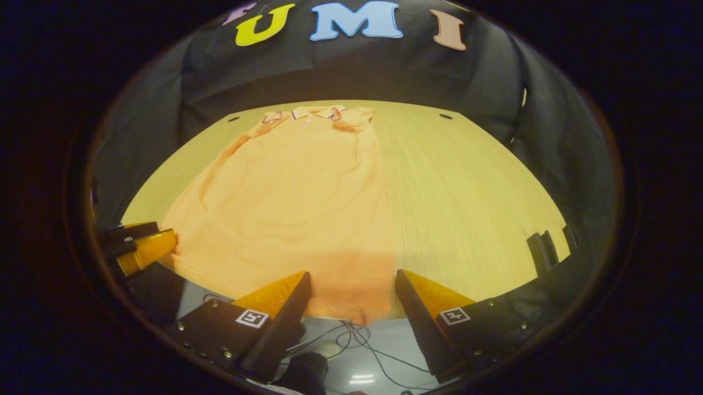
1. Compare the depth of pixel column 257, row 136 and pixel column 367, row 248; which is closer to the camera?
pixel column 367, row 248
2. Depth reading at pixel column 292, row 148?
0.303 meters
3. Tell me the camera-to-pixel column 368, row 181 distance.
0.241 meters
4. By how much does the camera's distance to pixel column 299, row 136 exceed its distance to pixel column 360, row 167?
0.072 meters
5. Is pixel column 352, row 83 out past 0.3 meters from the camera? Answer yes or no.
yes
